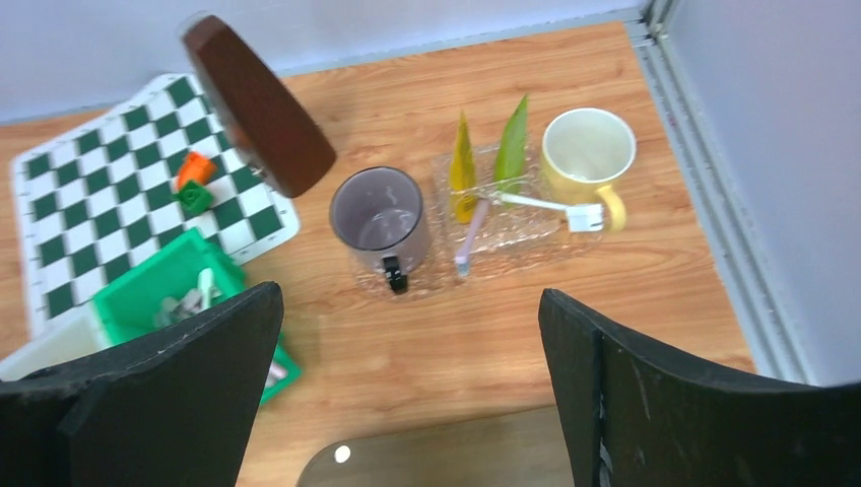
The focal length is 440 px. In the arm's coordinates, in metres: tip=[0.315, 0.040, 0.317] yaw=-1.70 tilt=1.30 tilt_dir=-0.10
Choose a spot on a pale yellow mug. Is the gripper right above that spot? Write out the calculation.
Pale yellow mug: pixel (590, 141)
Spot straight below the gripper: (457, 386)
Offset right in the picture ≈ 0.142 m
Offset up in the picture ≈ 0.223 m
Picture right, in the arm's axes = (cos(yaw), sin(yaw)) = (cos(-1.70), sin(-1.70)) = (-0.129, -0.992)
Picture up, in the arm's axes = (-sin(yaw), cos(yaw)) = (0.992, -0.129)
Move = offset right × picture right + offset up × picture up = 0.142 × (-0.129, -0.992) + 0.223 × (0.992, -0.129) = (0.203, -0.170) m
Target = tip + move = (0.315, 0.040) + (0.203, -0.170) = (0.518, -0.130) m
Length of the move = √(0.203² + (-0.170)²) = 0.265 m
Lined up (within 0.02 m)? 0.265 ≥ 0.02, so no
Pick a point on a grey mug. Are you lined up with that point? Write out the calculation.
Grey mug: pixel (378, 218)
Spot straight below the gripper: (457, 386)
Offset right in the picture ≈ -0.084 m
Offset up in the picture ≈ 0.180 m
Picture right, in the arm's axes = (cos(yaw), sin(yaw)) = (cos(-1.70), sin(-1.70)) = (-0.129, -0.992)
Picture up, in the arm's axes = (-sin(yaw), cos(yaw)) = (0.992, -0.129)
Move = offset right × picture right + offset up × picture up = -0.084 × (-0.129, -0.992) + 0.180 × (0.992, -0.129) = (0.189, 0.060) m
Target = tip + move = (0.315, 0.040) + (0.189, 0.060) = (0.504, 0.100) m
Length of the move = √(0.189² + 0.060²) = 0.198 m
Lined up (within 0.02 m)? 0.198 ≥ 0.02, so no
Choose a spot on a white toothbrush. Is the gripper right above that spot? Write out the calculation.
White toothbrush: pixel (584, 215)
Spot straight below the gripper: (457, 386)
Offset right in the picture ≈ 0.110 m
Offset up in the picture ≈ 0.115 m
Picture right, in the arm's axes = (cos(yaw), sin(yaw)) = (cos(-1.70), sin(-1.70)) = (-0.129, -0.992)
Picture up, in the arm's axes = (-sin(yaw), cos(yaw)) = (0.992, -0.129)
Move = offset right × picture right + offset up × picture up = 0.110 × (-0.129, -0.992) + 0.115 × (0.992, -0.129) = (0.100, -0.124) m
Target = tip + move = (0.315, 0.040) + (0.100, -0.124) = (0.415, -0.084) m
Length of the move = √(0.100² + (-0.124)²) = 0.159 m
Lined up (within 0.02 m)? 0.159 ≥ 0.02, so no
